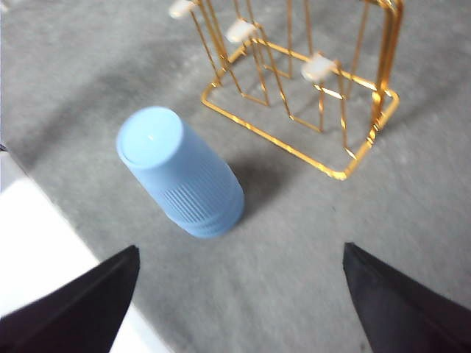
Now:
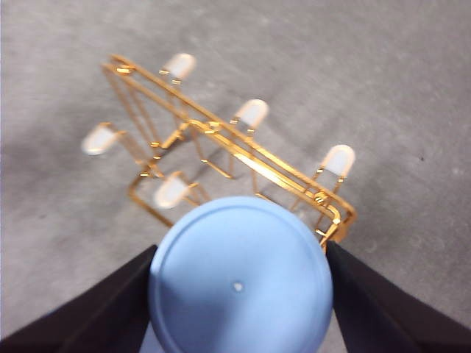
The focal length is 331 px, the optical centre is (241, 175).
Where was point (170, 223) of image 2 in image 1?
[238, 119]
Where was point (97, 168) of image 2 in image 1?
[175, 85]
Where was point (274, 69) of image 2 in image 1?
out of view
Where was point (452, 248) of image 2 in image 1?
out of view
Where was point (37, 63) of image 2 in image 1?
[123, 16]
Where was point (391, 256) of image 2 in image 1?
[452, 123]
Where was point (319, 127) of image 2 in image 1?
[372, 28]
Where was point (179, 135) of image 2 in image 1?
[242, 51]
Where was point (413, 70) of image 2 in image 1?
out of view
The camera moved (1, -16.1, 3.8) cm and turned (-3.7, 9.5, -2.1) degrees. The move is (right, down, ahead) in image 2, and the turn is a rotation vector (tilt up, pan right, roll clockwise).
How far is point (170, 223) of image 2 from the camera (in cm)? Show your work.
Same point in image 1: (238, 119)
Lens distortion: small
Corrected for the turn = (238, 119) rotated by (3.7, -9.5, 2.1) degrees = (185, 95)
Parallax in y = 95 − 223 = -128 px
Pixels from centre = 95 − 175 = -80 px
Depth = (focal length × move down − pixels from centre × move ahead) / parallax = (331 × (-16.1) − (-80) × 3.8) / (-128) = (-5329.1 − (-304)) / (-128) = -5025.1 / (-128) = 39.3 cm
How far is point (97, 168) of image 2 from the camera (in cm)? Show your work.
Same point in image 1: (175, 85)
Lens distortion: small
Corrected for the turn = (175, 85) rotated by (3.7, -9.5, 2.1) degrees = (117, 53)
Parallax in y = 53 − 168 = -115 px
Pixels from centre = 53 − 175 = -122 px
Depth = (focal length × move down − pixels from centre × move ahead) / parallax = (331 × (-16.1) − (-122) × 3.8) / (-115) = (-5329.1 − (-463.6)) / (-115) = -4865.5 / (-115) = 42.3 cm
